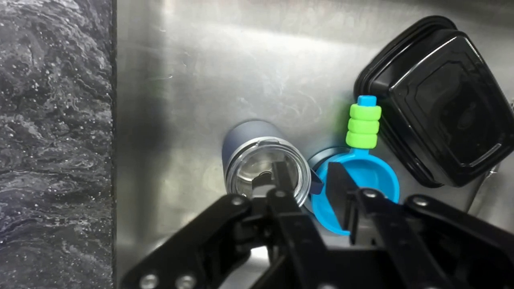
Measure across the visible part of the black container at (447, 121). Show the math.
True size: about 21.4 cm
Edge pixels: (393, 40), (482, 173)
Size in the image = sqrt((482 - 393)^2 + (173 - 40)^2) = 160 px
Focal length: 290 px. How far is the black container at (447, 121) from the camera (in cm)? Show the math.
Depth = focal length * true size / size in the image = 290 * 21.4 / 160 = 38.8 cm
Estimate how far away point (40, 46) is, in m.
0.22
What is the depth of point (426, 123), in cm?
36.4
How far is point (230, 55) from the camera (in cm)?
36.0
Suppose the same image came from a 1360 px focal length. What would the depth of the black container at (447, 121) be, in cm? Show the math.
Depth = focal length * true size / size in the image = 1360 * 21.4 / 160 = 181.9 cm
